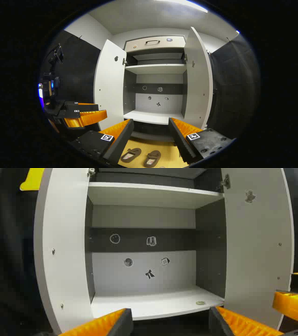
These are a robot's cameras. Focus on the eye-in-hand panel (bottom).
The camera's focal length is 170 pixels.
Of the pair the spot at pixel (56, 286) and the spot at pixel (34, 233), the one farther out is the spot at pixel (56, 286).
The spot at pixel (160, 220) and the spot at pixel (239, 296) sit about 49.3 cm from each other.
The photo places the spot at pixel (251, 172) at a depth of 34.4 cm.
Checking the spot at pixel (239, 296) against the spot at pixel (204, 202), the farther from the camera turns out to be the spot at pixel (204, 202).
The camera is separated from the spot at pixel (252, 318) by 37.6 cm.
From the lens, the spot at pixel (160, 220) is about 72.6 cm away.
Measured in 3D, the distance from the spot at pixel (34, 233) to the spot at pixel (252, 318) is 55.2 cm.
